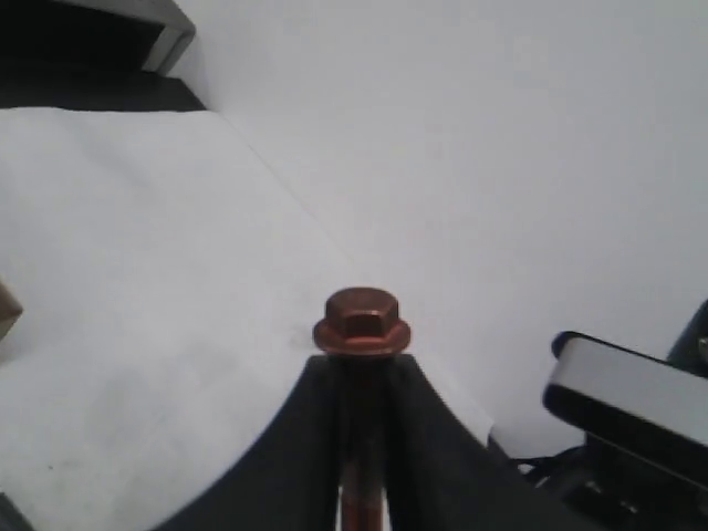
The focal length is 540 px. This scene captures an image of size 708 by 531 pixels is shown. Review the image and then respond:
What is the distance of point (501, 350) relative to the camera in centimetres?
63.5

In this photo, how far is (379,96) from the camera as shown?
0.590 metres

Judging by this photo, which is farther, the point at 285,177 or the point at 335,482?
the point at 285,177

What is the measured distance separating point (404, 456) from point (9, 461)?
11.47 inches

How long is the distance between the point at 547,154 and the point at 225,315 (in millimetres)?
348

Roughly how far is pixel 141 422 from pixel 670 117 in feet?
1.666

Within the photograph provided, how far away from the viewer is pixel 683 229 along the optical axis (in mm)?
524

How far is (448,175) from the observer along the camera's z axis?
1.931 ft

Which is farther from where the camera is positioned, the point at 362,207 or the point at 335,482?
the point at 362,207

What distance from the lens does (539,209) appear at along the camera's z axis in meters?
0.568

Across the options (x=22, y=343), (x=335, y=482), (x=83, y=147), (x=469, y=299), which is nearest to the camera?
(x=335, y=482)

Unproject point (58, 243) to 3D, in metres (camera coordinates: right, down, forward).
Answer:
(-0.208, 0.001, 0.387)

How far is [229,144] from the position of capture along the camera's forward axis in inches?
24.65

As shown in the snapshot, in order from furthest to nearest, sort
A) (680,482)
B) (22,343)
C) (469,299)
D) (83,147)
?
(469,299) → (83,147) → (22,343) → (680,482)

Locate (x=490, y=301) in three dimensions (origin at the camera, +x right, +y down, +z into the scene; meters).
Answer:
(0.154, 0.067, 0.619)

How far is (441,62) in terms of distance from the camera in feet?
1.826

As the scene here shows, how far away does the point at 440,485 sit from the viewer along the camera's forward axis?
70 mm

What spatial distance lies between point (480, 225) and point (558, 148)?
110 mm

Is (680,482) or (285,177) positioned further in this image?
(285,177)

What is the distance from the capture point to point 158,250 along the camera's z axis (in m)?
0.453

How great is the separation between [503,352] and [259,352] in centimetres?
30.6

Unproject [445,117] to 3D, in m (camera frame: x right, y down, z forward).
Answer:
(0.094, -0.130, 0.572)

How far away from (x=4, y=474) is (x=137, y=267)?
17.5 cm
